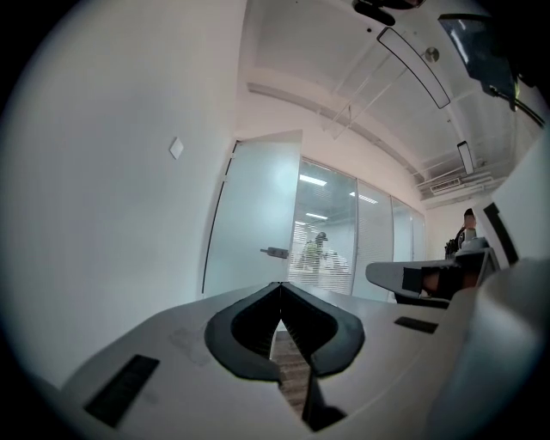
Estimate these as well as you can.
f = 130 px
How much distance separates the camera from point <272, 124>? About 1.69 metres from the camera.
Depth reading at point <321, 195>? Roughly 1.73 metres from the viewpoint.
Which one is closer up, point <165, 212> or point <158, 180>? Point <158, 180> is nearer the lens.
camera to point <254, 130> distance pls 1.60 metres, roughly.
